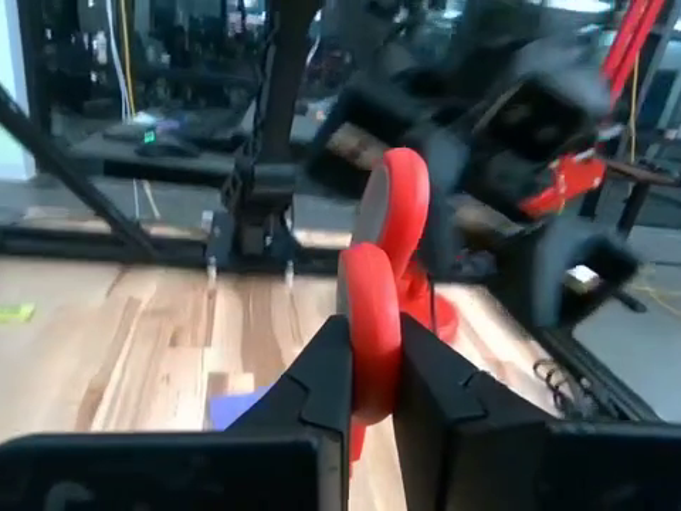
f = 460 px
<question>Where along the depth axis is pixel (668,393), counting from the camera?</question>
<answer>2.086 meters</answer>
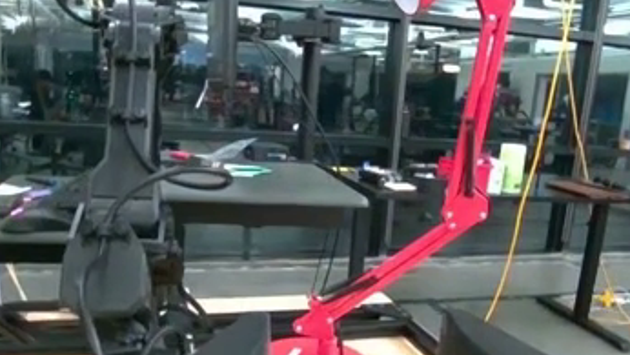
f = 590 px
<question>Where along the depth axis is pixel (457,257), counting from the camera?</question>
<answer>4.259 meters</answer>
